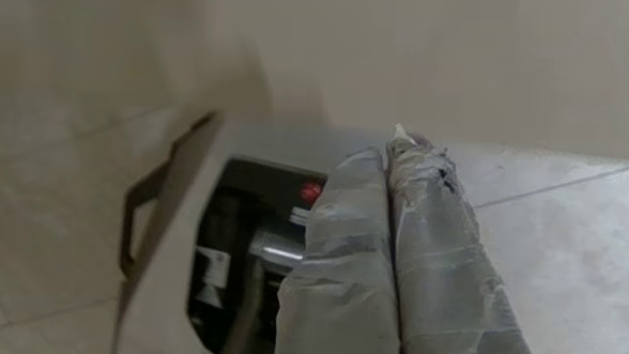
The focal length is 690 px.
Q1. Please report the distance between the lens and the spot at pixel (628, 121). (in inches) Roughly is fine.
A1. 10

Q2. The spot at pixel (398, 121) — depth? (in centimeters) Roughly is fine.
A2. 27

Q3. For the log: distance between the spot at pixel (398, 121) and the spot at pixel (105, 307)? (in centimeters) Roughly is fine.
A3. 129

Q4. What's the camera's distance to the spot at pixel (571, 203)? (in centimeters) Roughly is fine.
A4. 116

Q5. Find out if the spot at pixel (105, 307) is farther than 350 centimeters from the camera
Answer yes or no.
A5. no

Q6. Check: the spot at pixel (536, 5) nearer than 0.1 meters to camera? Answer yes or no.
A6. no

